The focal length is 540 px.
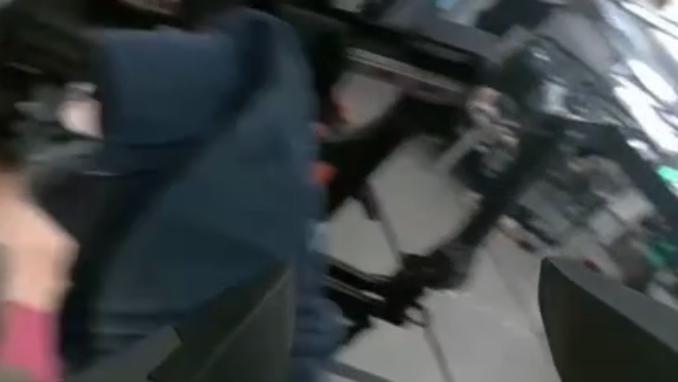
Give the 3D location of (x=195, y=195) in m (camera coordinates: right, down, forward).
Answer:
(-0.040, 0.001, 0.153)

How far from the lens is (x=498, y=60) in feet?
0.702

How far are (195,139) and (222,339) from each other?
0.093 meters

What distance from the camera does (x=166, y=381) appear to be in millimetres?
62

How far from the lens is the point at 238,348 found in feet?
0.245

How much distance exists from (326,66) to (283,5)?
0.101ft

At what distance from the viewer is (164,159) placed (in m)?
0.152

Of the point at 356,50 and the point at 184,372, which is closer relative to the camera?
the point at 184,372

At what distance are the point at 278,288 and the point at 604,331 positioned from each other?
0.172 feet

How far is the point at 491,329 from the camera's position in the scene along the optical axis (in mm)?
3650

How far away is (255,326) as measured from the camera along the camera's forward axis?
0.264 feet

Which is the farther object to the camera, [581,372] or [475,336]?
[475,336]

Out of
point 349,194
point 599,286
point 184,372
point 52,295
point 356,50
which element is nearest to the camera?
point 184,372

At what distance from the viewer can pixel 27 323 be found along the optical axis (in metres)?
0.388

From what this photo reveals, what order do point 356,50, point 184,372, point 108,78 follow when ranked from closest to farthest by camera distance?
1. point 184,372
2. point 108,78
3. point 356,50

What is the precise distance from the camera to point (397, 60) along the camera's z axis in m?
0.225

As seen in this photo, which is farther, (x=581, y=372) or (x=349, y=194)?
(x=349, y=194)

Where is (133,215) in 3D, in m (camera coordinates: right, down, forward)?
(-0.057, 0.007, 0.152)

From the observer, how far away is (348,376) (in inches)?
90.28

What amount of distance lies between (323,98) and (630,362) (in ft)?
0.563

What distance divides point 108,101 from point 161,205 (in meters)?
0.031

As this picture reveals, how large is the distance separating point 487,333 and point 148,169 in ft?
12.125

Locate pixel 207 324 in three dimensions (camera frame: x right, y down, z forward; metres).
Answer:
(-0.018, 0.019, 0.076)
